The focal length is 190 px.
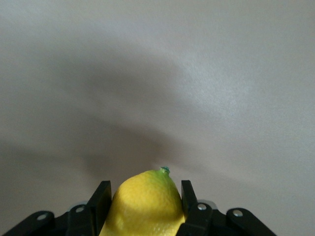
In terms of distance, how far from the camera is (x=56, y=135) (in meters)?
0.21

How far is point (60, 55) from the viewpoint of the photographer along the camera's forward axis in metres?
0.19

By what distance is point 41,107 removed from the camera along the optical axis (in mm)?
204

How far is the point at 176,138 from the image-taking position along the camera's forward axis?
8.16 inches

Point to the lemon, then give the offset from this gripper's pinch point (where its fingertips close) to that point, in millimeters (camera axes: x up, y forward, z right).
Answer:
(145, 209), offset (-1, -37, 2)

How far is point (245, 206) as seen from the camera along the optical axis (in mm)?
222

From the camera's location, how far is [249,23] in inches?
7.21

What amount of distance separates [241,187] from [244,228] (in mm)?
138

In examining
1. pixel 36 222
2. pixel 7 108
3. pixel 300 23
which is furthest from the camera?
pixel 7 108

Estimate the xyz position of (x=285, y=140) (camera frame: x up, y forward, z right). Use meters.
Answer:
(-0.024, 0.206, 0.138)

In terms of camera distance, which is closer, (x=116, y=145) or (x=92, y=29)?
(x=92, y=29)

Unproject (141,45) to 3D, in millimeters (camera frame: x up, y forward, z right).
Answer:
(73, 189, -17)

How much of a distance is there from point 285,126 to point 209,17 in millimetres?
139

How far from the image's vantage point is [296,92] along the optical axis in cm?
19.5

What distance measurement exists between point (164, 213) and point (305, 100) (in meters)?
0.18

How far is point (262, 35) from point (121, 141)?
179 millimetres

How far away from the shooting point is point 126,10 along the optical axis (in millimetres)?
183

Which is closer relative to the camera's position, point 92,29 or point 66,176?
point 92,29
